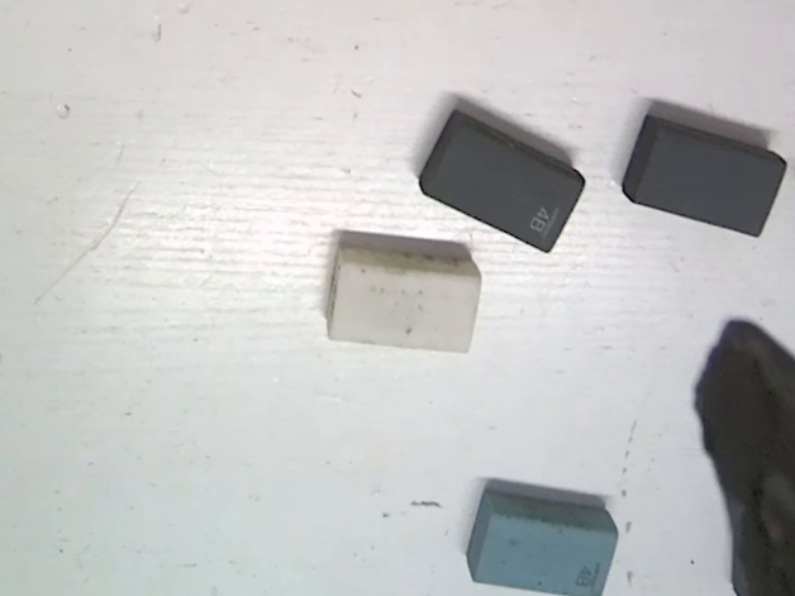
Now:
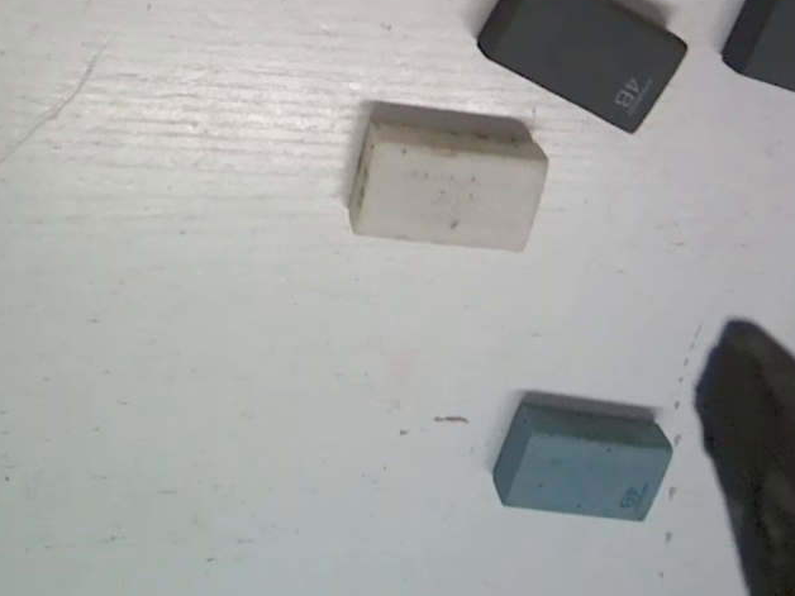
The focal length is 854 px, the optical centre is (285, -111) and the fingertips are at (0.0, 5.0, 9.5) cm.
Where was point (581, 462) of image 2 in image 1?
[537, 542]
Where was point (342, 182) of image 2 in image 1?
[319, 297]
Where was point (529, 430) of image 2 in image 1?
[491, 513]
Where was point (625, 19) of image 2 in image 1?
[534, 160]
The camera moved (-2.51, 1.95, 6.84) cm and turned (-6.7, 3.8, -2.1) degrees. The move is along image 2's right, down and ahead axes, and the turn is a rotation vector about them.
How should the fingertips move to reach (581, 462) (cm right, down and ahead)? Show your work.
Match in image 1: (537, 542)
Lens distortion: small
With the camera's turn undone = (537, 542) rotated by (6.7, -3.8, 2.1) degrees = (440, 395)
Shift in x = 440 - 581 = -141 px
Pixels from centre = 440 - 285 = 155 px
Depth = (focal length · move right - pixels from centre · move ahead) / shift = (854 · (-2.51) - 155 · 6.84) / (-141) = (-2143.54 - 1060.2) / (-141) = -3203.74 / (-141) = 22.7 cm
Right of the camera ≈ 7.9 cm
Down from the camera ≈ 14.3 cm
From the fingertips = (right, down, depth) - fingertips = (7.9, 14.3, 22.7) - (0.0, 5.0, 9.5) = (7.9, 9.3, 13.2) cm
Would closing now pinch that exact spot? no
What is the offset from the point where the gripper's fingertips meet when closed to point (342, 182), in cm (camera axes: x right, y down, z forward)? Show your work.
Match in image 1: (319, 297)
Lens distortion: small
With the camera's turn undone = (319, 297) rotated by (6.7, -3.8, 2.1) degrees = (250, 180)
Shift in x = 250 - 342 = -92 px
Pixels from centre = 250 - 285 = -35 px
Depth = (focal length · move right - pixels from centre · move ahead) / shift = (854 · (-2.51) - (-35) · 6.84) / (-92) = (-2143.54 - (-239.4)) / (-92) = -1904.14 / (-92) = 20.7 cm
Right of the camera ≈ 1.4 cm
Down from the camera ≈ 6.7 cm
From the fingertips = (right, down, depth) - fingertips = (1.4, 6.7, 20.7) - (0.0, 5.0, 9.5) = (1.4, 1.7, 11.2) cm
Would closing now pinch that exact spot? no
